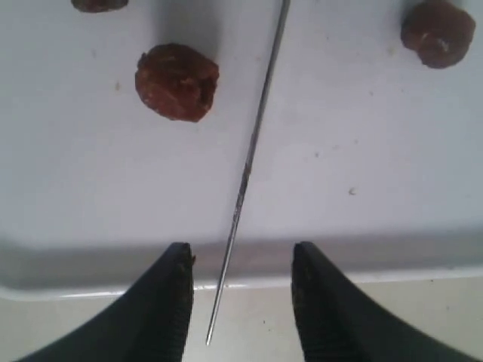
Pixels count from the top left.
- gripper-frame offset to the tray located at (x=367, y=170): right 5.3 cm, up 1.7 cm, forward 4.6 cm
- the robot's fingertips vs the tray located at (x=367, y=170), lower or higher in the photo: lower
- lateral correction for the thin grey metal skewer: left 0.4 cm
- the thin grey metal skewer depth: 16.2 cm
